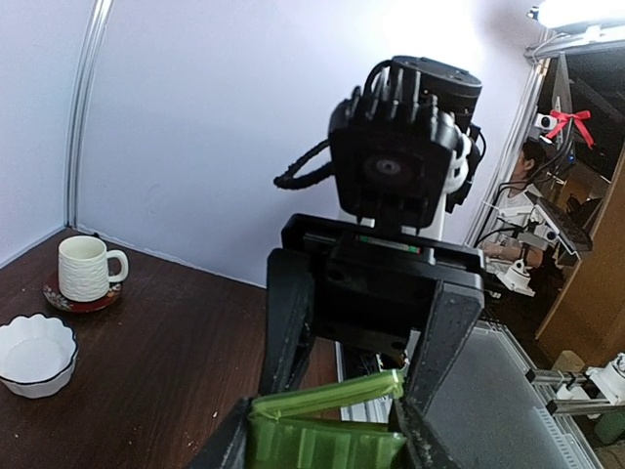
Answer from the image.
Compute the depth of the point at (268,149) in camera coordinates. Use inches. About 26.9in.
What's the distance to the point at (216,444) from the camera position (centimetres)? Approximately 6.4cm.
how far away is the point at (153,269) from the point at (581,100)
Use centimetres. About 97.4cm, straight-line.
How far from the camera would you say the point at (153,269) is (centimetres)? The depth is 65.2cm.
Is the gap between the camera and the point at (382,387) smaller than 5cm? no
